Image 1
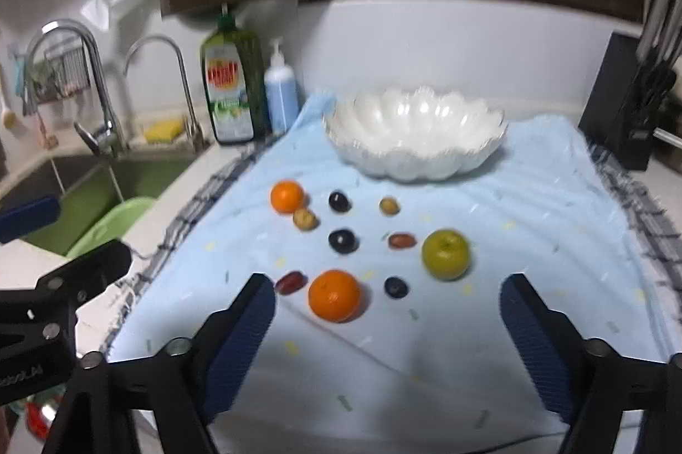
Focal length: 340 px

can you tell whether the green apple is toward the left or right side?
Right
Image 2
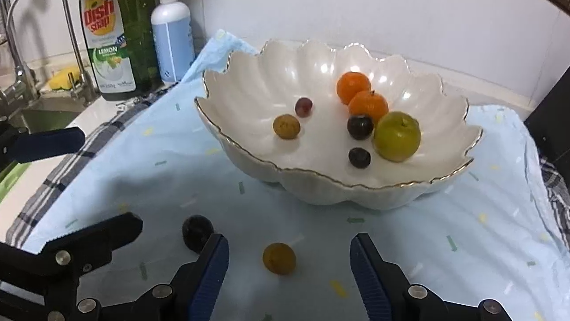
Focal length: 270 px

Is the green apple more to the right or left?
Right
